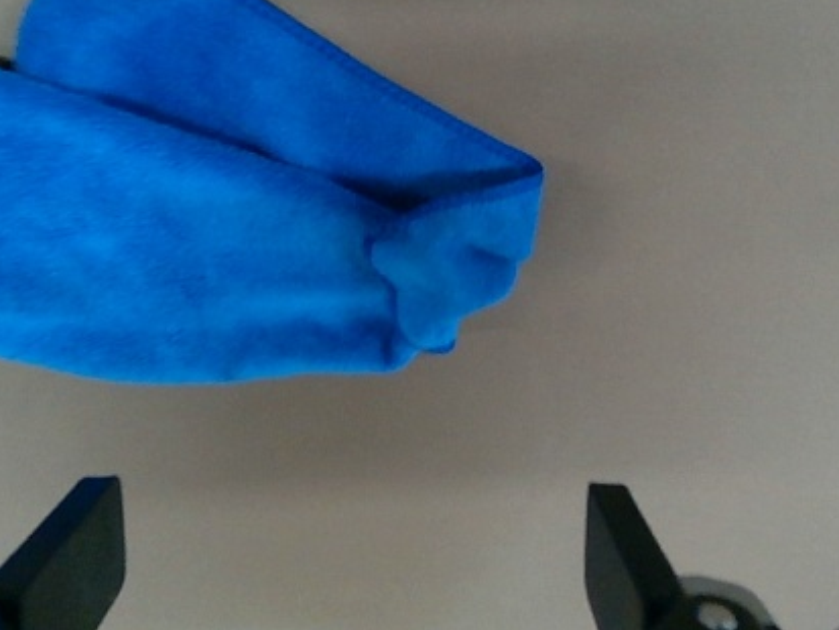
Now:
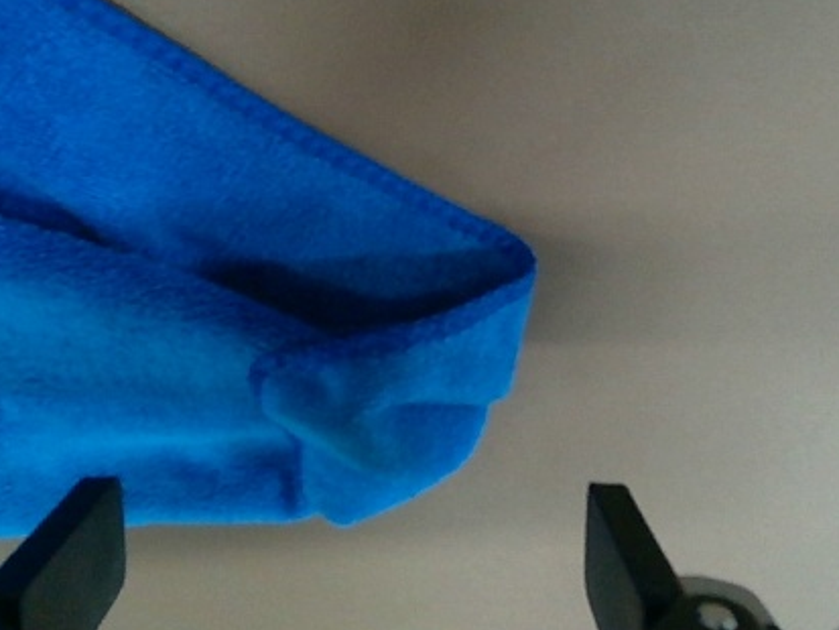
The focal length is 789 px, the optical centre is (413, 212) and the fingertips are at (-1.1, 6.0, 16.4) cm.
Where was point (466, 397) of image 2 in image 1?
[501, 245]
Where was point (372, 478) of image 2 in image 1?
[442, 298]
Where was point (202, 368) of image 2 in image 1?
[333, 242]
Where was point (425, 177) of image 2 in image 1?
[471, 118]
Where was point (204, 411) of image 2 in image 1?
[332, 277]
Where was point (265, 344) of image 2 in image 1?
[373, 221]
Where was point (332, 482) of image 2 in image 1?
[416, 308]
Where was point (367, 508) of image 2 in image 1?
[439, 320]
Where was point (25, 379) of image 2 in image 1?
[223, 253]
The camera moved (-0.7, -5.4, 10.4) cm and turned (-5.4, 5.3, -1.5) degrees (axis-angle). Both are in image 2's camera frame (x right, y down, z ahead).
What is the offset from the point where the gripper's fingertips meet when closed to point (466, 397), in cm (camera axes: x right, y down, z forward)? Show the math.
Same point in image 1: (501, 245)
Lens distortion: small
With the camera's turn undone = (501, 245) rotated by (5.4, -5.3, 1.5) degrees = (428, 172)
Parallax in y = 172 - 397 = -225 px
Pixels from centre = 172 - 212 = -40 px
Depth = (focal length * move down - pixels from centre * move ahead) / parallax = (789 * (-5.4) - (-40) * 10.4) / (-225) = (-4260.6 - (-416)) / (-225) = -3844.6 / (-225) = 17.1 cm
Right of the camera = (x - centre x) * depth / focal length = (466 - 413) * 17.1 / 789 = 1.1 cm
Down from the camera = (y - centre y) * depth / focal length = (397 - 212) * 17.1 / 789 = 4.0 cm
From the fingertips = (right, down, depth) - fingertips = (1.1, 4.0, 17.1) - (-1.1, 6.0, 16.4) = (2.2, -2.0, 0.7) cm
Would the fingertips close on that exact spot? no
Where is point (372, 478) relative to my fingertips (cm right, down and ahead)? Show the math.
Same point in image 1: (442, 298)
Lens distortion: small
With the camera's turn undone = (442, 298) rotated by (5.4, -5.3, 1.5) degrees = (368, 223)
Parallax in y = 223 - 478 = -255 px
Pixels from centre = 223 - 212 = 11 px
Depth = (focal length * move down - pixels from centre * move ahead) / parallax = (789 * (-5.4) - 11 * 10.4) / (-255) = (-4260.6 - 114.4) / (-255) = -4375 / (-255) = 17.2 cm
Right of the camera = (x - centre x) * depth / focal length = (372 - 413) * 17.2 / 789 = -0.9 cm
Down from the camera = (y - centre y) * depth / focal length = (478 - 212) * 17.2 / 789 = 5.8 cm
From the fingertips = (right, down, depth) - fingertips = (-0.9, 5.8, 17.2) - (-1.1, 6.0, 16.4) = (0.2, -0.2, 0.8) cm
Would the fingertips close on that exact spot? maybe
